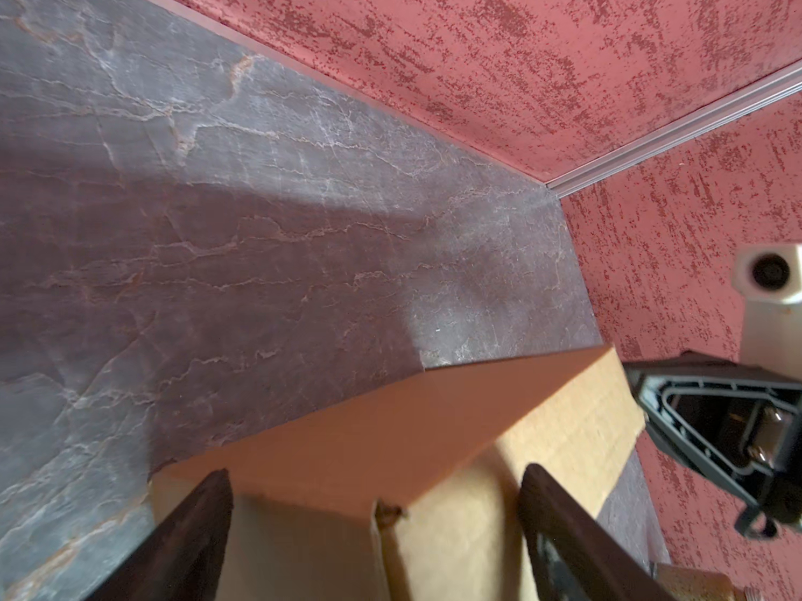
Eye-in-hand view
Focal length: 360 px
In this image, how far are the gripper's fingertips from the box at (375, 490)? 20 mm
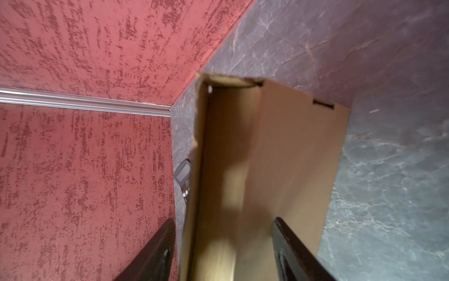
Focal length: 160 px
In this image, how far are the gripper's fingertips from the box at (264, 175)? 42 mm
